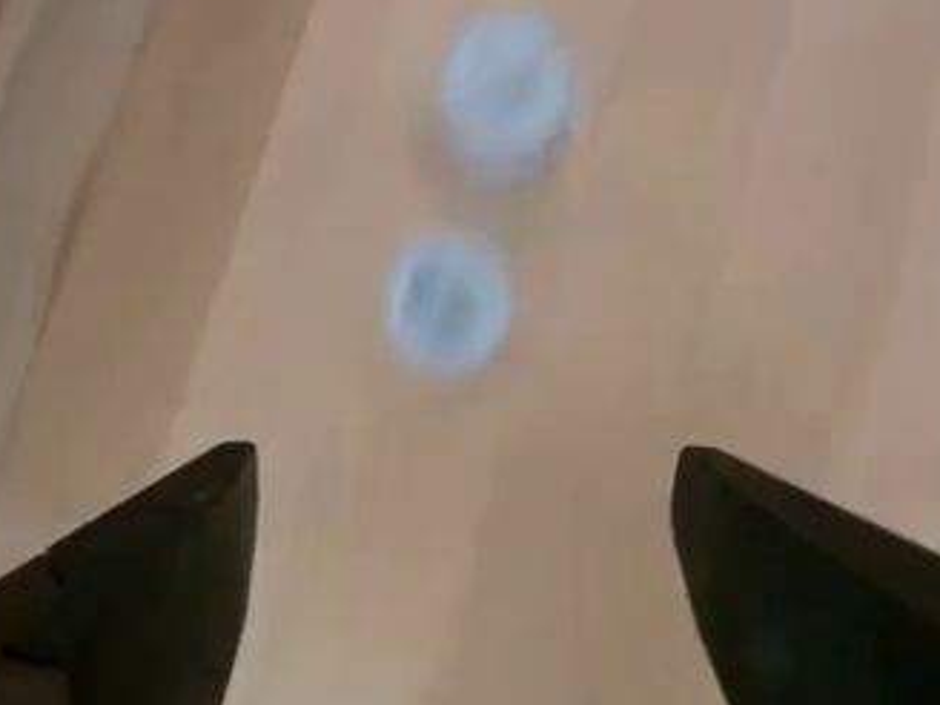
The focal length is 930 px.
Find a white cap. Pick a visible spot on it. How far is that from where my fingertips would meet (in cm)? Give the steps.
Where the fingertips would meet: at (466, 502), depth ≈ 11.0 cm
White cap: at (508, 70), depth ≈ 22.5 cm
Forward = object depth − fingertip depth = 22.5 − 11.0 = 11.5 cm
Right of the fingertips ≈ 2.1 cm
Down from the fingertips ≈ -8.5 cm
Total distance = √(forward² + right² + down²) = √(11.5² + 2.1² + (-8.5)²) = 14.5 cm
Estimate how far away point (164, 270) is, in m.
0.281
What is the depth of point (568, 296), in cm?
28.0
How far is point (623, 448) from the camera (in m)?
0.273
